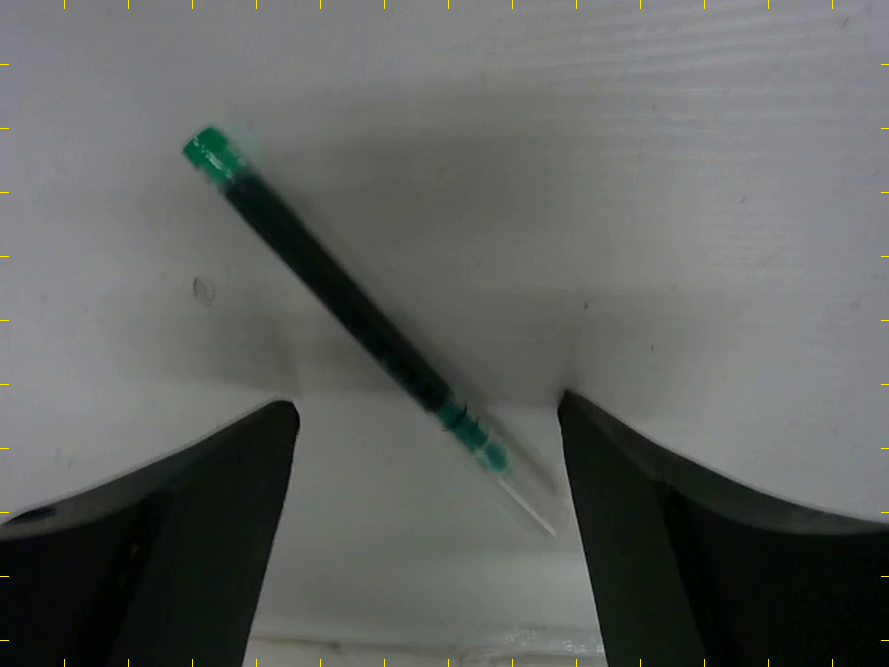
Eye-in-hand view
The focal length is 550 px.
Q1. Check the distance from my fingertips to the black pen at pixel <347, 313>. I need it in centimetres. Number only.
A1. 3.4

